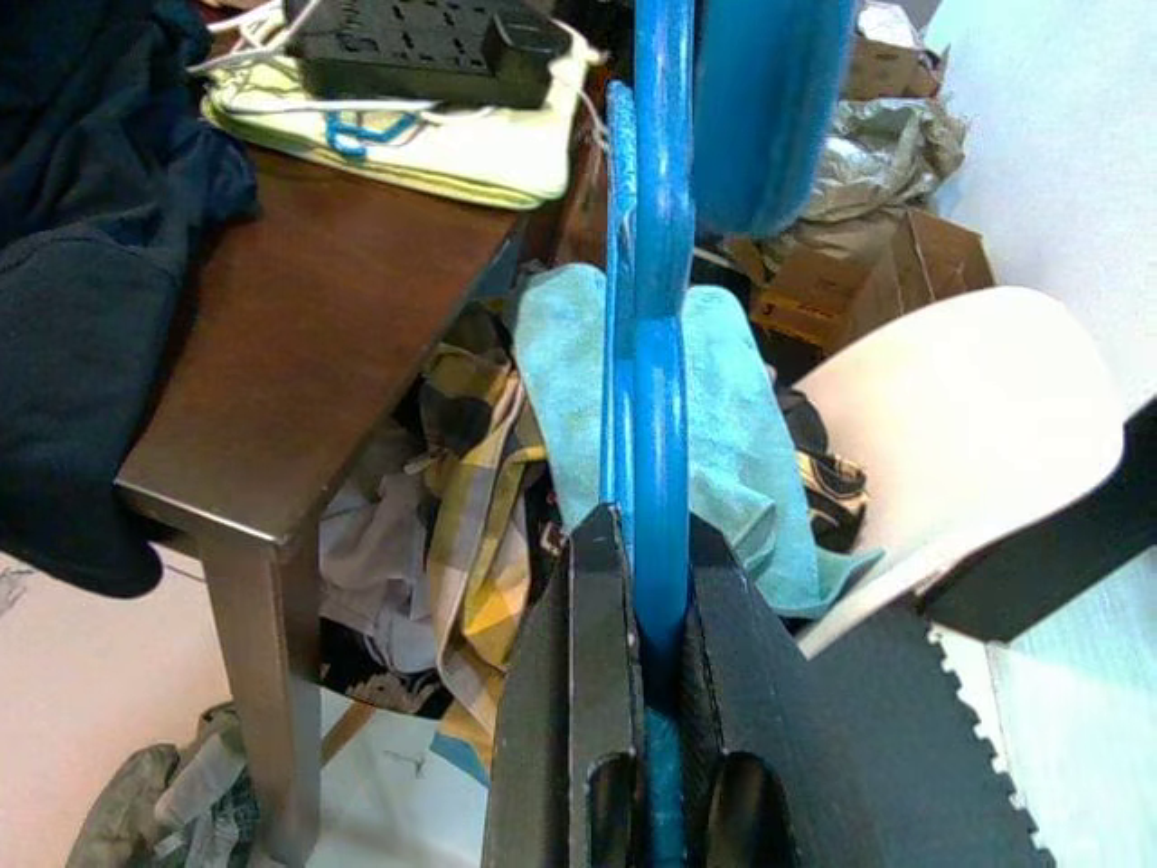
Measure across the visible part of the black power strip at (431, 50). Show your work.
Real size ~ 19.0 cm
Edge pixels: (292, 45), (559, 56)
Size in the image = sqrt((559 - 292)**2 + (56 - 45)**2) = 267 px
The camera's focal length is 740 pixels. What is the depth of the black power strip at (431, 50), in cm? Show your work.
Distance from the camera = focal length * real size / size in the image = 740 * 19.0 / 267 = 52.7 cm
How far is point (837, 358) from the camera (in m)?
0.676
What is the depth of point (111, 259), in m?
0.333
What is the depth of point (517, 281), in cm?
56.8
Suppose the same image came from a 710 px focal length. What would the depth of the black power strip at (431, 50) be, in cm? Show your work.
Distance from the camera = focal length * real size / size in the image = 710 * 19.0 / 267 = 50.5 cm
